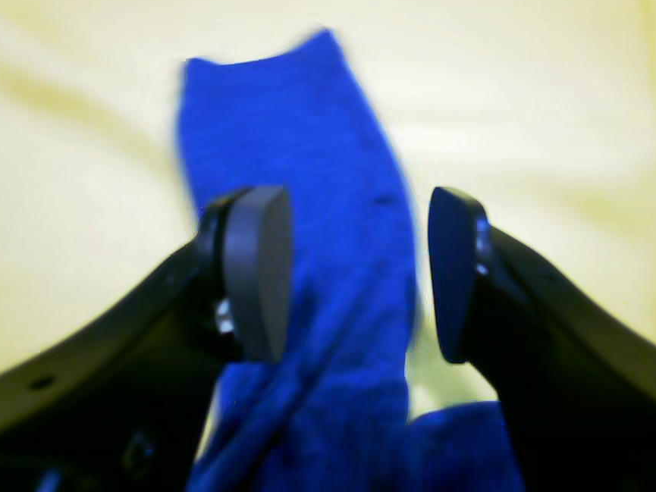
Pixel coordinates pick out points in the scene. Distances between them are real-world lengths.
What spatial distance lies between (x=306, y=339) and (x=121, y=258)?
0.101 metres

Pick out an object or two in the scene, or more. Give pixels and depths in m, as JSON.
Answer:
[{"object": "sleeve", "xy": [289, 131], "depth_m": 0.219}]

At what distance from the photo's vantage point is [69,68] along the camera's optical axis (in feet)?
0.794

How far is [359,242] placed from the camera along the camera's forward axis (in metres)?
0.197

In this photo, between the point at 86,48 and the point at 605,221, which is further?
the point at 86,48

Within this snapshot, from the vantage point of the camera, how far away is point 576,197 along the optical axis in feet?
0.595

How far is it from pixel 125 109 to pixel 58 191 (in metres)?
0.054

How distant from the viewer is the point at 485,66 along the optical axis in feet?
0.684

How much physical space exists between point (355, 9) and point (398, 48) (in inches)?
1.38

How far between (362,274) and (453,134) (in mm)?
84

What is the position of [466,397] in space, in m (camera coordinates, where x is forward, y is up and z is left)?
(0.174, -0.065, -0.059)

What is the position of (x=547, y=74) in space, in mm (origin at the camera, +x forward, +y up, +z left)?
(202, 89, -114)

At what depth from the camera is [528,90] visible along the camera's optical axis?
20.1cm

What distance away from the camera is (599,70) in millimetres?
198

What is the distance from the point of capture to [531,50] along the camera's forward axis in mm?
207

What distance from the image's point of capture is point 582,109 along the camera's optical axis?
193 mm
